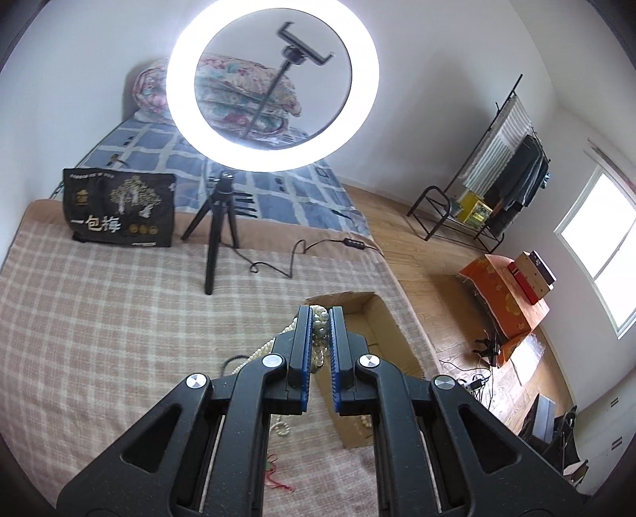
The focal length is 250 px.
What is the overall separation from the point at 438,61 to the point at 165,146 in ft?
6.017

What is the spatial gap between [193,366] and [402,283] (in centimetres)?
117.3

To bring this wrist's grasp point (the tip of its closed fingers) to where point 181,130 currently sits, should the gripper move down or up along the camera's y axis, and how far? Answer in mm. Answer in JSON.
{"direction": "up", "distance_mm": 184}

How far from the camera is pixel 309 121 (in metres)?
1.466

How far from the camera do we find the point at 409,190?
6.974ft

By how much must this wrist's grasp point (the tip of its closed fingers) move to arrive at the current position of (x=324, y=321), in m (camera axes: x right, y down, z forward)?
(0.003, 0.000, -0.013)

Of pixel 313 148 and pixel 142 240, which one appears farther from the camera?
pixel 142 240

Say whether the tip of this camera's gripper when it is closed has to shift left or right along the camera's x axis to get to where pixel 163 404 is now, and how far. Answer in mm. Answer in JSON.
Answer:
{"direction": "left", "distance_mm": 45}

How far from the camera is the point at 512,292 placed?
1.247 m

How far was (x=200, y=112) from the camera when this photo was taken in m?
0.241

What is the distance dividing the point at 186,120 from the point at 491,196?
264.1 centimetres

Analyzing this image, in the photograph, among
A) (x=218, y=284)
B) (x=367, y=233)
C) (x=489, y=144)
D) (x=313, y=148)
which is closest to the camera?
(x=313, y=148)

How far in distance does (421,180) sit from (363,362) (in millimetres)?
2309

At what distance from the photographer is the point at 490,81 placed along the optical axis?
4.503ft

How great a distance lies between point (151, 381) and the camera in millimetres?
239

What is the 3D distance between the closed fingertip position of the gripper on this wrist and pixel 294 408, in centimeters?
6.7

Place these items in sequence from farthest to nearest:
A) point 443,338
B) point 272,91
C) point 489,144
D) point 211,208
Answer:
point 489,144
point 443,338
point 211,208
point 272,91

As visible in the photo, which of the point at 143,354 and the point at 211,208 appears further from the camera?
the point at 211,208

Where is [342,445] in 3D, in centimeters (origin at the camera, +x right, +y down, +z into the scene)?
(3.6, 29.6, 28.6)

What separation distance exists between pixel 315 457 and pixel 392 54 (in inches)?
75.08

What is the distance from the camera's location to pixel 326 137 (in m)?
0.304

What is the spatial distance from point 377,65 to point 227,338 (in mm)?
436

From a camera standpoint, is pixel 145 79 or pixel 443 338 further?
pixel 443 338

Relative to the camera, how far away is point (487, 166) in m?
1.599

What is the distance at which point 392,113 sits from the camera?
60.34 inches

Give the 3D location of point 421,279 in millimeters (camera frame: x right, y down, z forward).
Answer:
(630, 177, 1397)

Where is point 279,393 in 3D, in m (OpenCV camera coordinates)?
(-0.012, 0.045, 0.067)
